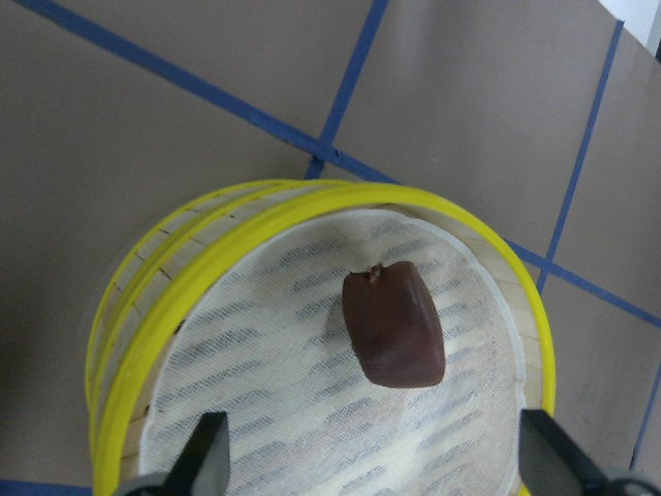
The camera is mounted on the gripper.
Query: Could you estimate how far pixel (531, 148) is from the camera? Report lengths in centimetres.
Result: Pixel (531, 148) sits about 40 centimetres away.
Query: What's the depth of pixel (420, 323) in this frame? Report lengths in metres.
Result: Roughly 0.20 metres.
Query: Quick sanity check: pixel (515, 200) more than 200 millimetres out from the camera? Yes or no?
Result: Yes
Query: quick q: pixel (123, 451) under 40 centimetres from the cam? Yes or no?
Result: Yes
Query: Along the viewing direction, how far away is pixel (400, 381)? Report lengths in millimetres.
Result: 216 millimetres from the camera.
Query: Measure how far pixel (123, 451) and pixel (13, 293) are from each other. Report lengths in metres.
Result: Looks like 0.12 metres.
